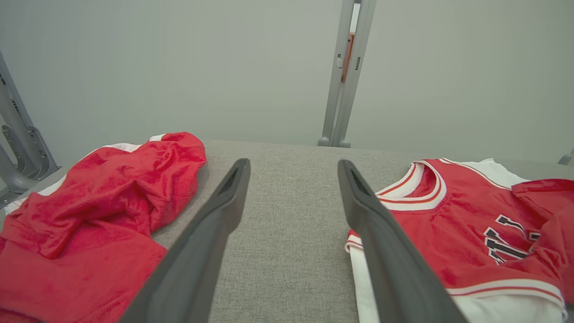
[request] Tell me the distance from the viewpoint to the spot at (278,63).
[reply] 623 millimetres
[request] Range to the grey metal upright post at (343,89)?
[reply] 661 millimetres
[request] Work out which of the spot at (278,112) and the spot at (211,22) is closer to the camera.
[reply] the spot at (211,22)
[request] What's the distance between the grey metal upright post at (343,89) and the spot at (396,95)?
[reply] 164 millimetres
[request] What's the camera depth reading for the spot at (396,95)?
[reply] 662 millimetres
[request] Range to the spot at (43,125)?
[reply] 692 millimetres
